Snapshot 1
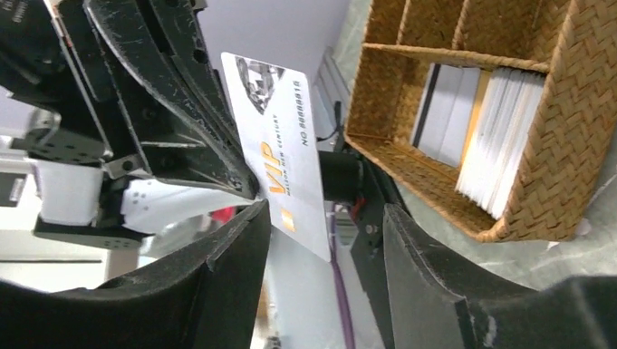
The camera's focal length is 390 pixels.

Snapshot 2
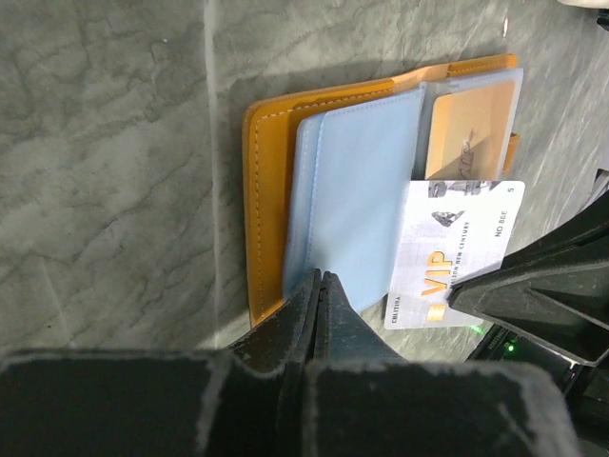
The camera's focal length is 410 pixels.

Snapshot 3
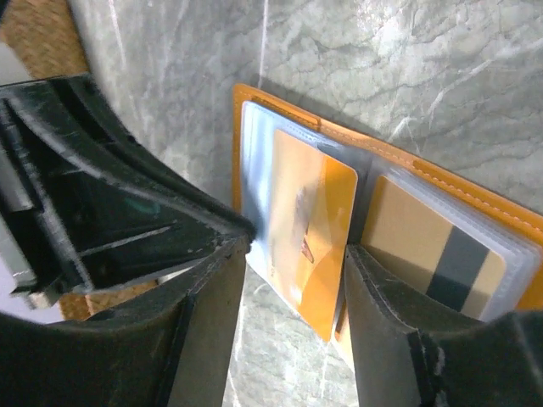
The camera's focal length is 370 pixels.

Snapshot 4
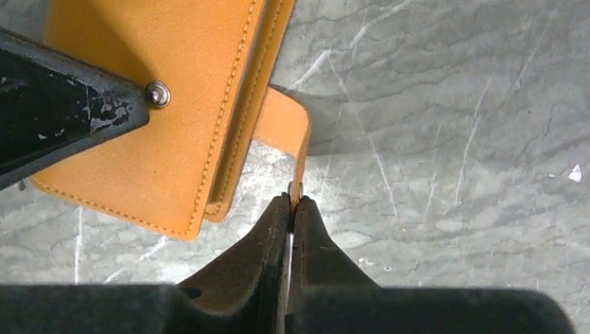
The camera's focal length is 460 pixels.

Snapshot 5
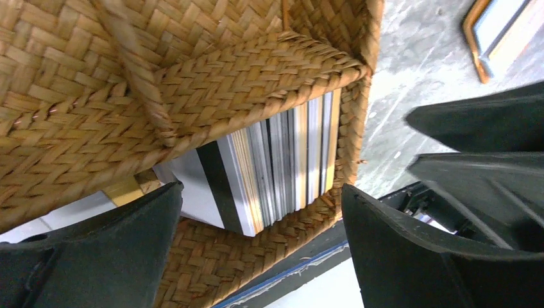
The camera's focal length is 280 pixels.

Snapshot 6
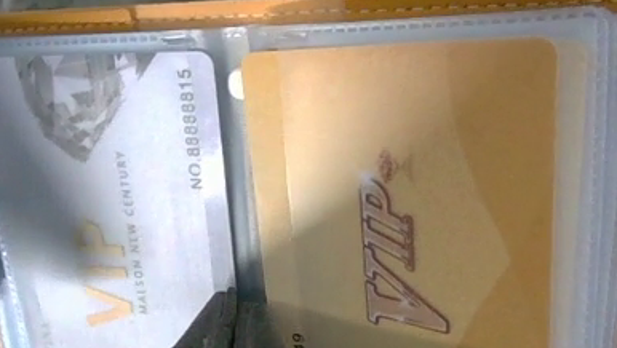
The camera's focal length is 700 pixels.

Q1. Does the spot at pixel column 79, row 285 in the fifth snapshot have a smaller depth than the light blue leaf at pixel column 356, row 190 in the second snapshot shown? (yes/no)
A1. yes

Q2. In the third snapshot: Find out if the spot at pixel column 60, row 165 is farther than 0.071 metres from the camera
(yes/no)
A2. yes

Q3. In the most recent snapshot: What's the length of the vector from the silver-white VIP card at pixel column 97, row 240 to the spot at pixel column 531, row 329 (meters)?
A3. 0.09

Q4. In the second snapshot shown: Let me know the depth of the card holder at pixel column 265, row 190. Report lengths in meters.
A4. 0.12

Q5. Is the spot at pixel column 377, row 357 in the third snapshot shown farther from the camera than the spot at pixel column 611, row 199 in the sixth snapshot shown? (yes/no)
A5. no

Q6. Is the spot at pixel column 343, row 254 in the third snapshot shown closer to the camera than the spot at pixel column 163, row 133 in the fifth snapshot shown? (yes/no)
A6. no

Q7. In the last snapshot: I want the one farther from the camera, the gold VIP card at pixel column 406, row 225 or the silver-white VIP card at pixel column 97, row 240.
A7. silver-white VIP card

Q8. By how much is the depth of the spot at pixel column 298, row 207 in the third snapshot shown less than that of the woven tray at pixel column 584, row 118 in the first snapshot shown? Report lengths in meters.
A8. 0.03

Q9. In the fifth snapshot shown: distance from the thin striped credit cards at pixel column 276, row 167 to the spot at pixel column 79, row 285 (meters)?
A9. 0.09

